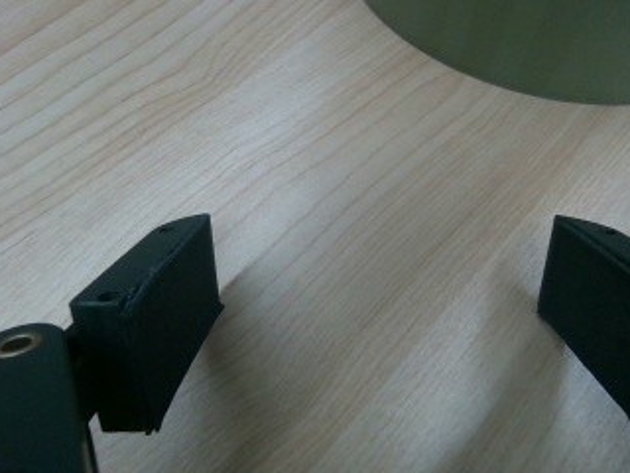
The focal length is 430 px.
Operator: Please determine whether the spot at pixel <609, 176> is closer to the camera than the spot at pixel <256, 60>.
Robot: Yep
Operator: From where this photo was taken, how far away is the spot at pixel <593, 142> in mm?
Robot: 118 mm
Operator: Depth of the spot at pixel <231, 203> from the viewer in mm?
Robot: 117 mm
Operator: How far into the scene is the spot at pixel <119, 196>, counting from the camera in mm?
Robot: 120 mm
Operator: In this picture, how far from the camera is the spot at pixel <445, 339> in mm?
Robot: 97 mm
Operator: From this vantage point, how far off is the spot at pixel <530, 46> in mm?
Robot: 114 mm
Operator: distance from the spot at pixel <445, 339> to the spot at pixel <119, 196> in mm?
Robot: 94 mm
